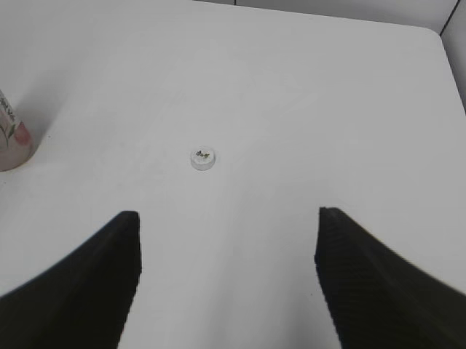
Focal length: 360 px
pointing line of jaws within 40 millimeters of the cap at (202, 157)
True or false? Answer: False.
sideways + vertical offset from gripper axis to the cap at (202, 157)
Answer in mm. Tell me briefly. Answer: The gripper should go 29 millimeters left and 100 millimeters down.
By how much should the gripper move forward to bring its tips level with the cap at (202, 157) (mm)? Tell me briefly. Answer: Approximately 293 millimeters.
